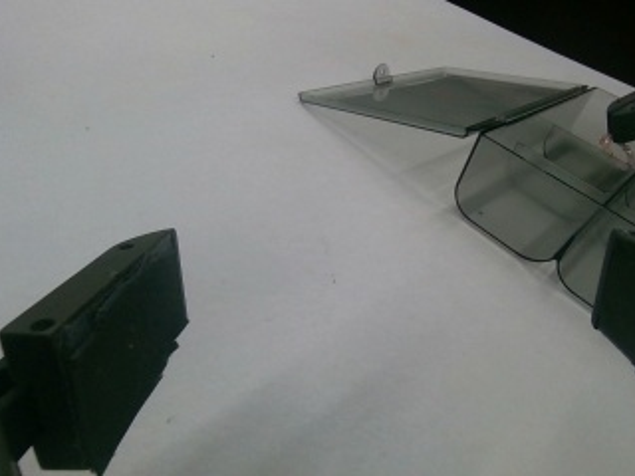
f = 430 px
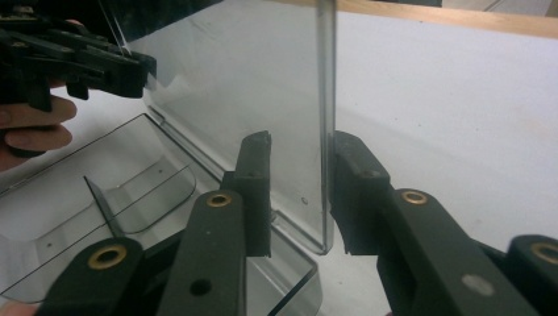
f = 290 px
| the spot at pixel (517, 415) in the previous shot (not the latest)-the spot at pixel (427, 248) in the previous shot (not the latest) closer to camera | the spot at pixel (517, 415) in the previous shot (not the latest) |
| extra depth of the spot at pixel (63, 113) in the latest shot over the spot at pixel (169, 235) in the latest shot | 4 cm |
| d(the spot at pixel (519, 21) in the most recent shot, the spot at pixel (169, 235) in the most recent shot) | 44 cm |
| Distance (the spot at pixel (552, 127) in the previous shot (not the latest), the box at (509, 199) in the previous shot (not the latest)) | 14 cm |
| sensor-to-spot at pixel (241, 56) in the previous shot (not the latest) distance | 32 cm |
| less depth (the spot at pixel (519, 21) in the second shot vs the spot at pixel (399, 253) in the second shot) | the spot at pixel (399, 253) in the second shot |
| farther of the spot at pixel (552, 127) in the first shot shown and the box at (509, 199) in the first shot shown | the spot at pixel (552, 127) in the first shot shown |
